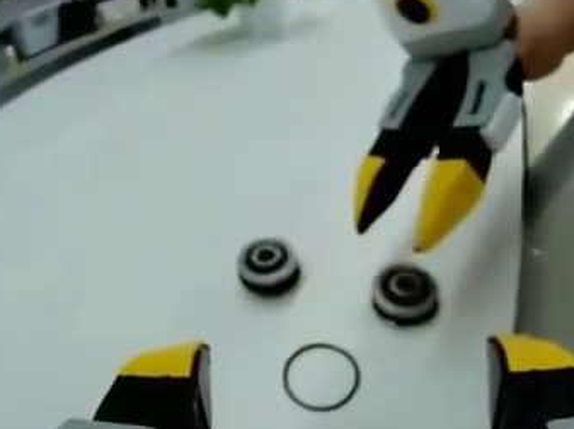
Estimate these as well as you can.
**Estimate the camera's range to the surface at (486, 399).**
About 162 millimetres

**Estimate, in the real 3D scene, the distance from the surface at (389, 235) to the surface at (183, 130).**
About 309 millimetres

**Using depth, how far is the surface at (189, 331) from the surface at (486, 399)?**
About 187 millimetres

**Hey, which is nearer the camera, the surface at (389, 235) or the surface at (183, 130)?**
The surface at (389, 235)

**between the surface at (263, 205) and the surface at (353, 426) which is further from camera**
The surface at (263, 205)

